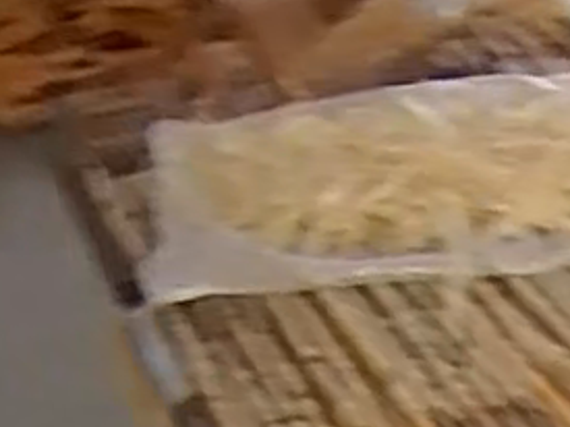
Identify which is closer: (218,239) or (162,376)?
(162,376)

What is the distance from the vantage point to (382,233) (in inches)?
65.57

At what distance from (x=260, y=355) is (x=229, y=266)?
155mm

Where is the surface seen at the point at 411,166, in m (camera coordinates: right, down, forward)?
(0.159, -0.059, 1.726)

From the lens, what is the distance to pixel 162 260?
1707 millimetres

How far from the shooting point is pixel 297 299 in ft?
5.217

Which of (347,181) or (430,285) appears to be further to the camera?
(347,181)

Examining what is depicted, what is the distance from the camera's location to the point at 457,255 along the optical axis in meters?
1.597

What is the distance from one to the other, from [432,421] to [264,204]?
0.501 metres

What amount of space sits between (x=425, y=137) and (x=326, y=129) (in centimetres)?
19.4

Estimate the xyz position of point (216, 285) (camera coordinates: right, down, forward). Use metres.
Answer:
(-0.080, 0.084, 1.637)

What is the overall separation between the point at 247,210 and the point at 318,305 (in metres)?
0.250

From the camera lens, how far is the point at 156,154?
1967 millimetres

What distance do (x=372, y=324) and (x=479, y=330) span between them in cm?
12.3

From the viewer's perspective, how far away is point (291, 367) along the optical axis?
1.450 m

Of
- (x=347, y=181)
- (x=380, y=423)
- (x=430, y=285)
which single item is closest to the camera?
(x=380, y=423)

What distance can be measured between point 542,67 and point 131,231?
0.706 meters

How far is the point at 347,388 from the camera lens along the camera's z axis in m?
1.421

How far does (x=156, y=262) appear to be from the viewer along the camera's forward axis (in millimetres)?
1708

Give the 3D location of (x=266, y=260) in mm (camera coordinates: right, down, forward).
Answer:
(-22, 56, 1644)

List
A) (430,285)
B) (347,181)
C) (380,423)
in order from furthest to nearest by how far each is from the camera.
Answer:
1. (347,181)
2. (430,285)
3. (380,423)

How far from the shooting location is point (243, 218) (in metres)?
1.786
